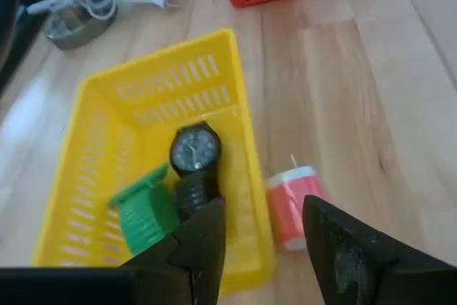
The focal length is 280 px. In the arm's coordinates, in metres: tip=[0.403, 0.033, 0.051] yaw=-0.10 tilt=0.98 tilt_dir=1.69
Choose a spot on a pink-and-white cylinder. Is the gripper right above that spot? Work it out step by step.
Pink-and-white cylinder: pixel (292, 208)
Where the gripper would land: (268, 211)
Offset right in the picture: about 0.007 m
Offset up in the picture: about 0.013 m
Picture right, in the arm's axes = (cos(yaw), sin(yaw)) = (cos(-0.10), sin(-0.10)) = (0.995, -0.100)
Picture up, in the arm's axes = (-sin(yaw), cos(yaw)) = (0.100, 0.995)
Move = offset right * picture right + offset up * picture up = 0.007 * (0.995, -0.100) + 0.013 * (0.100, 0.995) = (0.008, 0.012) m
New position = tip + move = (0.403, 0.033) + (0.008, 0.012) = (0.411, 0.045) m
Distance to move = sqrt(0.008^2 + 0.012^2) = 0.014 m
Lined up (within 0.02 m)? 0.014 < 0.02, so yes
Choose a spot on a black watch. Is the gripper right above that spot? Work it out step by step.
Black watch: pixel (193, 151)
Where the gripper would land: (268, 211)
Offset right in the picture: about -0.055 m
Offset up in the picture: about 0.064 m
Picture right, in the arm's axes = (cos(yaw), sin(yaw)) = (cos(-0.10), sin(-0.10)) = (0.995, -0.100)
Picture up, in the arm's axes = (-sin(yaw), cos(yaw)) = (0.100, 0.995)
Move = offset right * picture right + offset up * picture up = -0.055 * (0.995, -0.100) + 0.064 * (0.100, 0.995) = (-0.048, 0.069) m
New position = tip + move = (0.403, 0.033) + (-0.048, 0.069) = (0.355, 0.102) m
Distance to move = sqrt((-0.048)^2 + 0.069^2) = 0.084 m
Lined up (within 0.02 m)? 0.084 >= 0.02, so no
